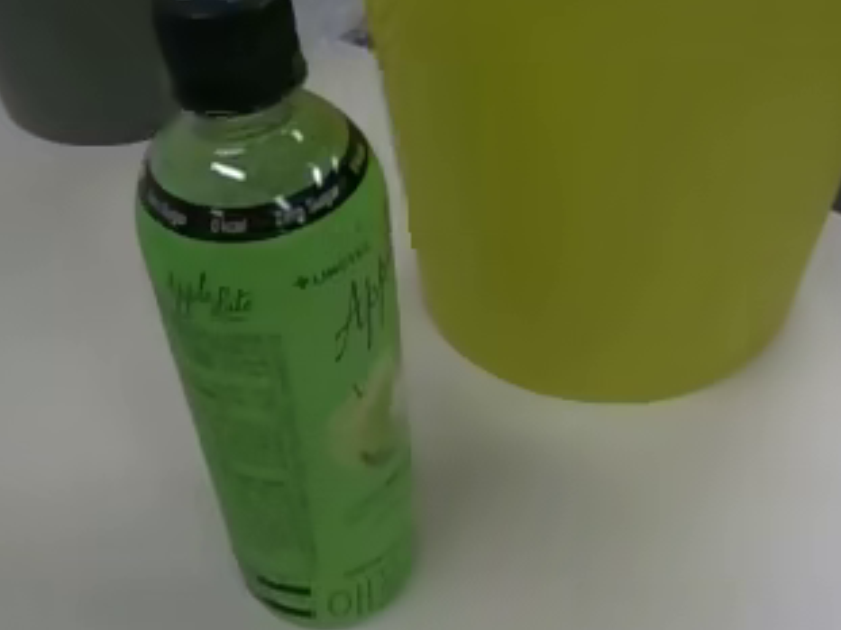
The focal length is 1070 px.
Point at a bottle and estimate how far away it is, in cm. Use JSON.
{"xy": [263, 239], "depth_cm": 23.8}
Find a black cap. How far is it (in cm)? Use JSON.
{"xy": [214, 36], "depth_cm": 21.7}
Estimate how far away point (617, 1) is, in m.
0.28
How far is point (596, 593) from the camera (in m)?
0.35
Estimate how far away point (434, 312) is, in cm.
44.2
